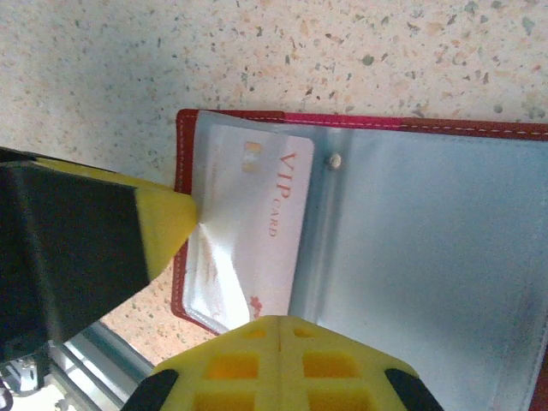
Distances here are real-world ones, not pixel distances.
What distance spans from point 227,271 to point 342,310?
0.056 m

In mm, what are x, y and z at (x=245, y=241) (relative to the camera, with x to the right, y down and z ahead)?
(-13, 14, 142)

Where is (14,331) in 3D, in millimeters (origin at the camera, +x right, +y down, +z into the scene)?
(-83, 39, 105)

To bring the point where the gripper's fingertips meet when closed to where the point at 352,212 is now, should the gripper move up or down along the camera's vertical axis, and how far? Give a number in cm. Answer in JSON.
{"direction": "up", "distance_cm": 3.3}

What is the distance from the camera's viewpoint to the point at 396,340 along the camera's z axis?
11.3cm

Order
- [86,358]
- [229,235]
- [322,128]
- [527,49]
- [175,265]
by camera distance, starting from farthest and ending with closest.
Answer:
1. [86,358]
2. [175,265]
3. [229,235]
4. [322,128]
5. [527,49]

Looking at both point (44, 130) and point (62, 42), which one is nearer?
point (62, 42)

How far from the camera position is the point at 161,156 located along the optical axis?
17.2 centimetres

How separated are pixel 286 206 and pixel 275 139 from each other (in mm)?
25

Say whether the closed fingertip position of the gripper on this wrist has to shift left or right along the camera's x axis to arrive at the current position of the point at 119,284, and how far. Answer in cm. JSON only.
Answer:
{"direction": "left", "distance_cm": 5.6}

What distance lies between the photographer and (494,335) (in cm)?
9.6

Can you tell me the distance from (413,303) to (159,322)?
0.150 m

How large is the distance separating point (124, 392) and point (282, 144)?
0.730 feet

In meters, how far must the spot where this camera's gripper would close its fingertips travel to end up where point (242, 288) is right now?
0.057

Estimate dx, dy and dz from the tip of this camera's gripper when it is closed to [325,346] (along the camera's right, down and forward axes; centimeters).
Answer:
(1.0, -0.5, -2.1)

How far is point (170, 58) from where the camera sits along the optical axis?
157 mm

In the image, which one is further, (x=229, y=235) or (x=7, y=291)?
(x=229, y=235)

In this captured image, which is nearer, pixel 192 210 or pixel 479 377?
pixel 479 377

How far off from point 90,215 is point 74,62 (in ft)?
0.476

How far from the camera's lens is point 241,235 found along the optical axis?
0.142 meters

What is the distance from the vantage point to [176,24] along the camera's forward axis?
152 millimetres

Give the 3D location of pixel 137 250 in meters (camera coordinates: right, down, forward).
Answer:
(-0.049, 0.015, 0.118)

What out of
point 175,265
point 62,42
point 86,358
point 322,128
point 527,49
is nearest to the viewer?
point 527,49

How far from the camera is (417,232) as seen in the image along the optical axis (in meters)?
0.103

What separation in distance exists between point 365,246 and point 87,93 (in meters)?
0.185

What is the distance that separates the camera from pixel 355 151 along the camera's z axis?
11.0 cm

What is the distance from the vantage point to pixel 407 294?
10.8cm
